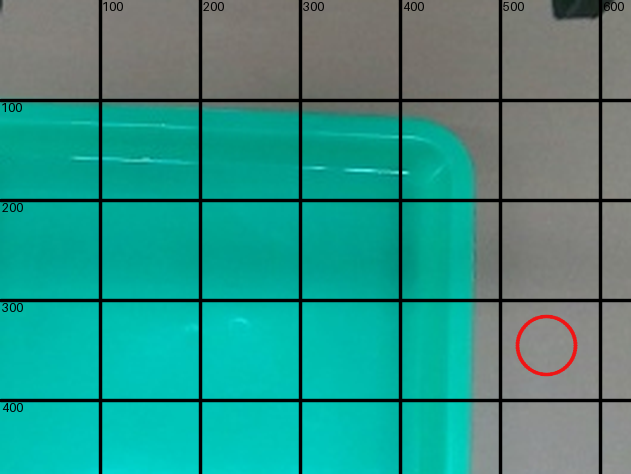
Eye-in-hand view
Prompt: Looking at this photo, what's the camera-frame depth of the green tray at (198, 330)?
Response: 57.0 cm.

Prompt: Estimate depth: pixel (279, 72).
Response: 61.6 cm.

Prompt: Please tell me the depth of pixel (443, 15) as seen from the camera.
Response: 63.4 cm.

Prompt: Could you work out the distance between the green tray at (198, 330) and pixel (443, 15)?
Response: 26.1 cm.

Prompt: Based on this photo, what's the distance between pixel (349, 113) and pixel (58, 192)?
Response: 19.3 cm.

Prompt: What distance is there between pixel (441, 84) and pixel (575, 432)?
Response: 23.5 cm.

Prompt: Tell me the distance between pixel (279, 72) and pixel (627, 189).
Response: 23.3 cm.

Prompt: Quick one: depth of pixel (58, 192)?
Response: 58.5 cm.

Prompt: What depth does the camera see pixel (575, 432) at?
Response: 57.2 cm.

